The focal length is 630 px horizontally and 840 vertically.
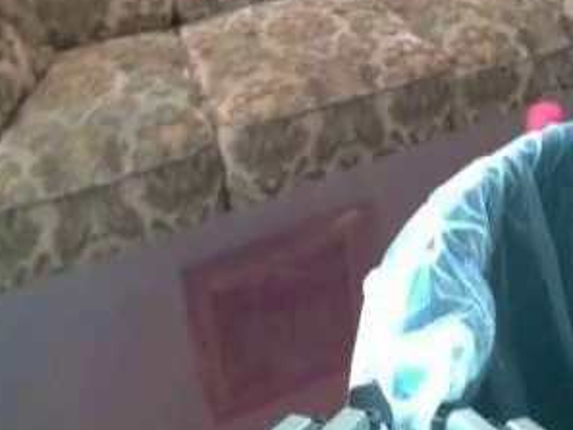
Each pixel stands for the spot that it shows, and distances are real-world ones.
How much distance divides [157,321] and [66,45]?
3.521 ft

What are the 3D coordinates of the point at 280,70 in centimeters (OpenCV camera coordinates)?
(-1.0, -25.2, 146.5)

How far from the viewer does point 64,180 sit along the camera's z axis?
1302mm

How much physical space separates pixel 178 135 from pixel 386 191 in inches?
20.78

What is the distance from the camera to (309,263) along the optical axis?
902 millimetres

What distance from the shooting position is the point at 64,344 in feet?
2.801

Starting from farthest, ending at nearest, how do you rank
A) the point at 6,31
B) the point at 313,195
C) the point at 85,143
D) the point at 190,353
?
the point at 6,31 > the point at 85,143 > the point at 313,195 > the point at 190,353

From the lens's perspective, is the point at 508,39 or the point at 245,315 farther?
the point at 508,39

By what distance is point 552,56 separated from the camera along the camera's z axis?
1.501m

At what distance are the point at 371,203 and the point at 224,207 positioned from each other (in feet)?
1.595

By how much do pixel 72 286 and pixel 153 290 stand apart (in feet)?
0.382

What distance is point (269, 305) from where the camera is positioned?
2.781 ft

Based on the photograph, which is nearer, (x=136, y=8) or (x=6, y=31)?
(x=6, y=31)

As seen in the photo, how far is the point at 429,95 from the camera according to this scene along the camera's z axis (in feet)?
4.723

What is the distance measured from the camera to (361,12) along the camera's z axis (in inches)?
66.00

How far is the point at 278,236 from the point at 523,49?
2.821 ft

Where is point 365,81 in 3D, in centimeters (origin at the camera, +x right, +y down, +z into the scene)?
(18.1, -22.6, 140.8)

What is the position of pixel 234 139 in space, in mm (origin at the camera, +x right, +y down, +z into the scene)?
(-108, -122, 1367)

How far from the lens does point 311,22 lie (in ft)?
5.449

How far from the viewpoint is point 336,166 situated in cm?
140.7

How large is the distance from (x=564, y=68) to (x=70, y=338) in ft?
4.086

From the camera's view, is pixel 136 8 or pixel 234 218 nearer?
pixel 234 218

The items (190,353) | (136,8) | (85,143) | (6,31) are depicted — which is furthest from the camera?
(136,8)
